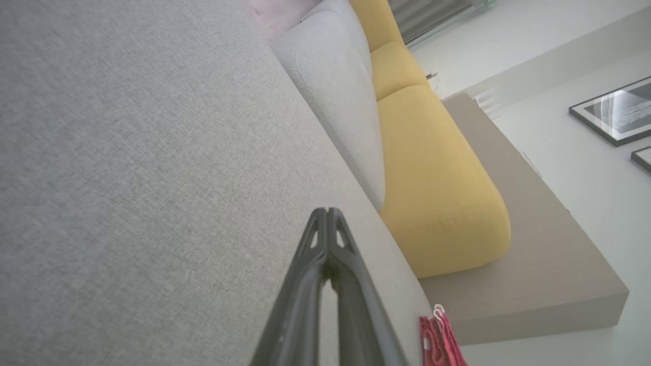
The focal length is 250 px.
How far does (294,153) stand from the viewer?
0.307 metres

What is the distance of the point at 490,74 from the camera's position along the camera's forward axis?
5.673ft

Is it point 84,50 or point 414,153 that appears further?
point 414,153

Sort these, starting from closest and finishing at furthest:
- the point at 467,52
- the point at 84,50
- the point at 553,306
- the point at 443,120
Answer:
the point at 84,50
the point at 553,306
the point at 443,120
the point at 467,52

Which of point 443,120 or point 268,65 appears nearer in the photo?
point 268,65

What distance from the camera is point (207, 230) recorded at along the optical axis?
0.576ft

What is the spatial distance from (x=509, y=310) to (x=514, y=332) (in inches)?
6.11

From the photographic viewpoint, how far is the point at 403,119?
50.53 inches

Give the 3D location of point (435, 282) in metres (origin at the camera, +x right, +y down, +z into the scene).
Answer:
(0.421, 0.341, 0.945)

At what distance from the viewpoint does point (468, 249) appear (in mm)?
800

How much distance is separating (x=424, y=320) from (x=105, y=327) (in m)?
0.552

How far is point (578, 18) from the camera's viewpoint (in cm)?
162.6

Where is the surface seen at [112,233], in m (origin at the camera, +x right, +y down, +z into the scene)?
(-0.115, 0.021, 0.129)

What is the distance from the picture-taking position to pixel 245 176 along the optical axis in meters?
0.222

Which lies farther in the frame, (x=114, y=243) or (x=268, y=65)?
(x=268, y=65)

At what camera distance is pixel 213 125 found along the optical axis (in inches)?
8.27

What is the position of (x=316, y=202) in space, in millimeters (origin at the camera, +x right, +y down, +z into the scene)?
(-12, 11, 309)

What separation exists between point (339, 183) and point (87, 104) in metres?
0.314

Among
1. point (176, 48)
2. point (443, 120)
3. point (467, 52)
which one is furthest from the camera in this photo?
point (467, 52)

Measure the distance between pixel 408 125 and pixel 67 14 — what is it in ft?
4.064

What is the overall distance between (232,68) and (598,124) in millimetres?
1907

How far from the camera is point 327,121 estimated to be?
0.625 meters

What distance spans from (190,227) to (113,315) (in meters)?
0.062
